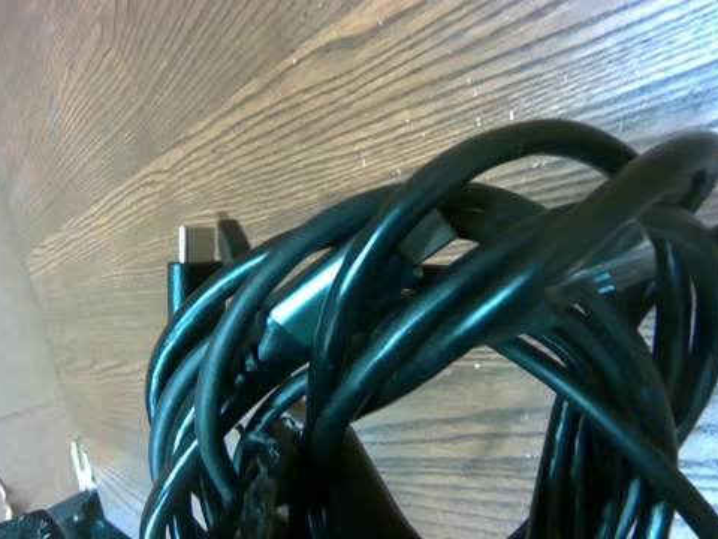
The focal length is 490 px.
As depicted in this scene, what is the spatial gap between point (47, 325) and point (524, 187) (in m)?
0.770

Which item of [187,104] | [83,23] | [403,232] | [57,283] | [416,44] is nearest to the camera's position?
[403,232]

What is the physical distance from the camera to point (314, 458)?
73mm

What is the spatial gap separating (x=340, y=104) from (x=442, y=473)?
184mm

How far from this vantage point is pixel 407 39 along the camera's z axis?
0.195 metres

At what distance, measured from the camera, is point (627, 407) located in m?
0.086

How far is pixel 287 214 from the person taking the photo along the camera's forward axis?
0.269 meters

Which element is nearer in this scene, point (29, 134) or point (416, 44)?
point (416, 44)

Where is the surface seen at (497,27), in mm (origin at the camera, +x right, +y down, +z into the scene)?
(48, -84, 171)

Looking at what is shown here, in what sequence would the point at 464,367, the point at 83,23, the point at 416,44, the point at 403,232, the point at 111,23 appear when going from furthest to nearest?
the point at 83,23 > the point at 111,23 > the point at 464,367 > the point at 416,44 > the point at 403,232

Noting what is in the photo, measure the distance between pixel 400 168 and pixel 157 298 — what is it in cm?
28.6

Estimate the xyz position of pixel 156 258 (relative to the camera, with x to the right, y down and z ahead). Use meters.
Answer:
(-0.170, -0.009, 0.395)

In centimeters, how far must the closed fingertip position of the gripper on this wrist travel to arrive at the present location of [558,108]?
13.4

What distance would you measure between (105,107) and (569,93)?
1.224 ft

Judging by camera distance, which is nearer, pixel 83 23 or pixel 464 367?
pixel 464 367

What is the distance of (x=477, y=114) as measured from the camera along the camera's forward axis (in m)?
0.184

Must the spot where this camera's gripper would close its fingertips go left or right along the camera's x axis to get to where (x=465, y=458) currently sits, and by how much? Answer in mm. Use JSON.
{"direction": "right", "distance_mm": 56}

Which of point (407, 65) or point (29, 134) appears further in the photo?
point (29, 134)

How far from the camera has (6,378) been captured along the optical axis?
69.0 cm

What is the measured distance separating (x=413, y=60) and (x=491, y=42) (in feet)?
0.108

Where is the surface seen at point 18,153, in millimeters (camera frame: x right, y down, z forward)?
(-445, -152, 599)

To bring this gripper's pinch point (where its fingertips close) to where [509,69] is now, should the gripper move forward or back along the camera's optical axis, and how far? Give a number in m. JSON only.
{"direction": "forward", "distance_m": 0.078}

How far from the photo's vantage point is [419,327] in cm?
7.0

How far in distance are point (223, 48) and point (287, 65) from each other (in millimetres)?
56

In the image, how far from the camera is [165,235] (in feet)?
1.228

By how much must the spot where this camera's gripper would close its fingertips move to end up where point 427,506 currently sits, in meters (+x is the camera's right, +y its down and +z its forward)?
(0.042, 0.087, 0.157)

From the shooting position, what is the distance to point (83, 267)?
1.729 feet
